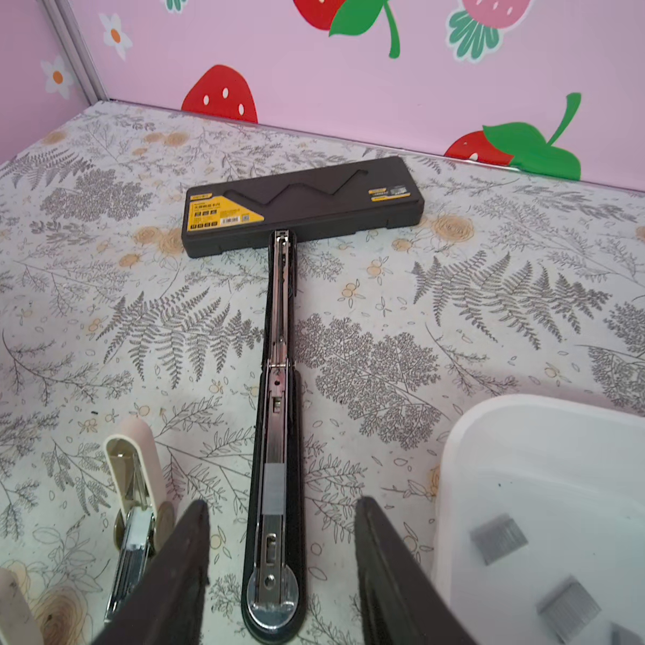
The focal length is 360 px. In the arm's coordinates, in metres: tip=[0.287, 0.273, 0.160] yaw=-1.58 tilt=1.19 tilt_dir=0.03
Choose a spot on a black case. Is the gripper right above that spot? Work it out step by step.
Black case: at (348, 198)
Where the gripper would land: (305, 589)
Offset right in the picture ≈ 0.062 m
Offset up in the picture ≈ 0.308 m
Picture right, in the arm's axes = (cos(yaw), sin(yaw)) = (cos(-1.58), sin(-1.58)) = (-0.009, -1.000)
Picture up, in the arm's axes = (-sin(yaw), cos(yaw)) = (1.000, -0.009)
Move = offset right × picture right + offset up × picture up = 0.062 × (-0.009, -1.000) + 0.308 × (1.000, -0.009) = (0.307, -0.065) m
Target = tip + move = (0.287, 0.273) + (0.307, -0.065) = (0.594, 0.208) m
Distance to move = √(0.307² + (-0.065)²) = 0.314 m
Lined up (within 0.02 m)? 0.314 ≥ 0.02, so no
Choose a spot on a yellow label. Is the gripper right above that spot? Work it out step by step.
Yellow label: at (211, 213)
Where the gripper would land: (305, 589)
Offset right in the picture ≈ -0.082 m
Offset up in the picture ≈ 0.302 m
Picture right, in the arm's axes = (cos(yaw), sin(yaw)) = (cos(-1.58), sin(-1.58)) = (-0.009, -1.000)
Picture up, in the arm's axes = (-sin(yaw), cos(yaw)) = (1.000, -0.009)
Move = offset right × picture right + offset up × picture up = -0.082 × (-0.009, -1.000) + 0.302 × (1.000, -0.009) = (0.303, 0.079) m
Target = tip + move = (0.287, 0.273) + (0.303, 0.079) = (0.590, 0.352) m
Distance to move = √(0.303² + 0.079²) = 0.313 m
Lined up (within 0.02 m)? 0.313 ≥ 0.02, so no
